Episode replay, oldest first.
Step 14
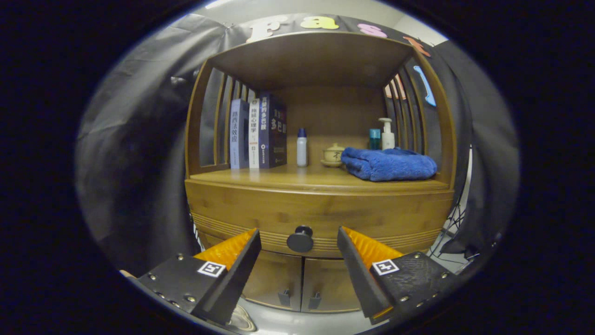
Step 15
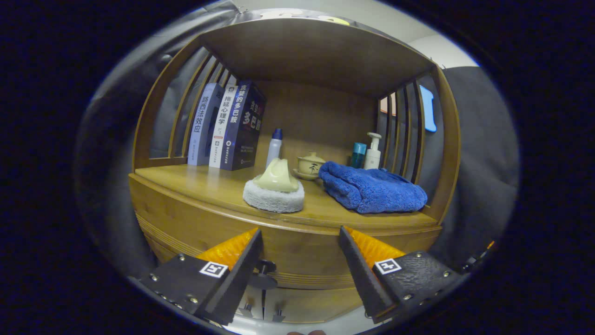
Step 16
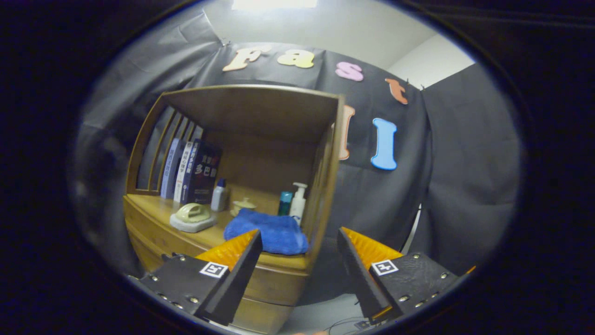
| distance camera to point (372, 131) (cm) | 70.6 |
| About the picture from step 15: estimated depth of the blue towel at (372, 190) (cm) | 17.8 |
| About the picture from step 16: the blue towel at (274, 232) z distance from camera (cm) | 27.1 |
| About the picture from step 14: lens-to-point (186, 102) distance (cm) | 47.7 |
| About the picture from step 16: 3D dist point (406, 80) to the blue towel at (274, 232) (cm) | 156.0 |
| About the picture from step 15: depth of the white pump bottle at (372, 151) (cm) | 40.4 |
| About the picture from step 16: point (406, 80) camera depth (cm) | 82.9 |
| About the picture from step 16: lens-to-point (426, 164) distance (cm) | 69.1 |
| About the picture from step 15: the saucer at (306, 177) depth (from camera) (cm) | 38.2 |
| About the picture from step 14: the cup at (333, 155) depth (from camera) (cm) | 44.0 |
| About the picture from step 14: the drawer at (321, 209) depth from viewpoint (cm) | 21.8 |
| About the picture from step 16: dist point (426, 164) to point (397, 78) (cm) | 82.3 |
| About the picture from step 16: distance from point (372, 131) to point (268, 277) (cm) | 80.2 |
